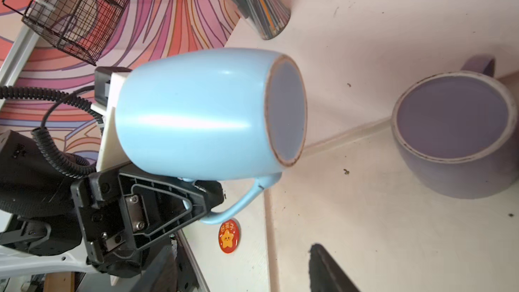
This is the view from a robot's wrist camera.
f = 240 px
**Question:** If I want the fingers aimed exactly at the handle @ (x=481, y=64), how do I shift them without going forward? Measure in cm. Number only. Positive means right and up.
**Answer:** [+21.0, +3.8]

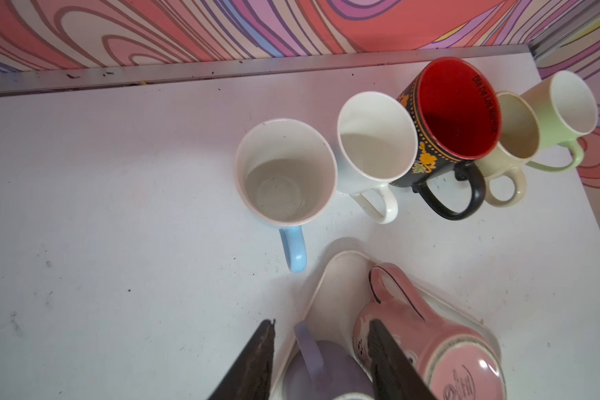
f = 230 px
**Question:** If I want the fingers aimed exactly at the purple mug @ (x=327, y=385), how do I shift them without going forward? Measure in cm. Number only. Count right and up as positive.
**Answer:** [+0.6, -11.9]

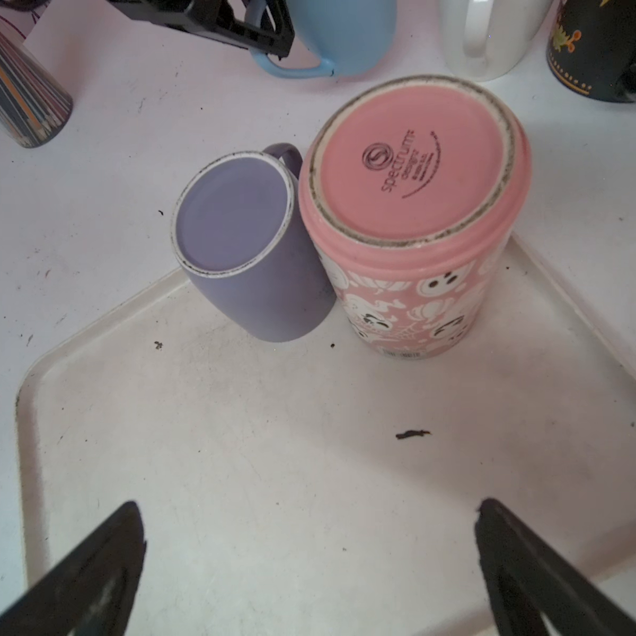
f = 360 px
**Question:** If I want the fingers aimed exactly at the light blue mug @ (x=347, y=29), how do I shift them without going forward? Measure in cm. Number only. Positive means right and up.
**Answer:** [+3.4, +14.3]

